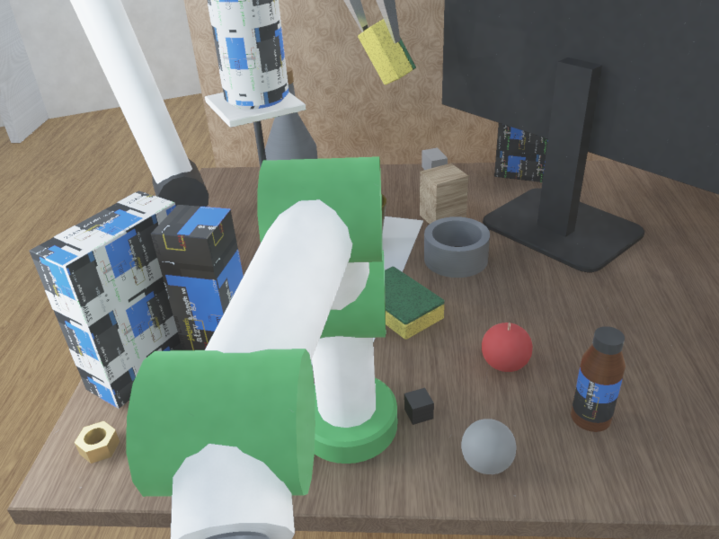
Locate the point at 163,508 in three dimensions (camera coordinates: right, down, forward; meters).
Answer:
(-0.204, 0.248, 0.674)

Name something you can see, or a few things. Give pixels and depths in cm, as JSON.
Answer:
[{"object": "box", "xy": [110, 293], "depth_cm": 73.0}, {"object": "block", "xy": [433, 158], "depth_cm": 123.7}]

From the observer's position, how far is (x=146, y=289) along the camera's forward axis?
774 mm

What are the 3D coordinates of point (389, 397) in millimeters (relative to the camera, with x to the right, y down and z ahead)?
(34, 146, 738)

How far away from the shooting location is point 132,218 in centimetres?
74.4

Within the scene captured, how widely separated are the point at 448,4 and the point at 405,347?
575 millimetres

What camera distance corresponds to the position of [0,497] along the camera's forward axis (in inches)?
64.92

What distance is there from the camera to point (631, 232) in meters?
1.04

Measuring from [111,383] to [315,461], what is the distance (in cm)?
26.4

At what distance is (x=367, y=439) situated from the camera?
2.271 feet

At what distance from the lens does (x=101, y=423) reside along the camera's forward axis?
2.450ft

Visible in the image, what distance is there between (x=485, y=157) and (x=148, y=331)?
0.89 meters

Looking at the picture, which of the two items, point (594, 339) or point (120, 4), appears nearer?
point (594, 339)

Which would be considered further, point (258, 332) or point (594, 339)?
point (594, 339)

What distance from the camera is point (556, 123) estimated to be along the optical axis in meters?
0.96

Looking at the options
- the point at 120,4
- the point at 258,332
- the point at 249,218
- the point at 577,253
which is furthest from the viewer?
the point at 249,218

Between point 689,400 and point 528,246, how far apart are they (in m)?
0.35

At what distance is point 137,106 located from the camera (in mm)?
909
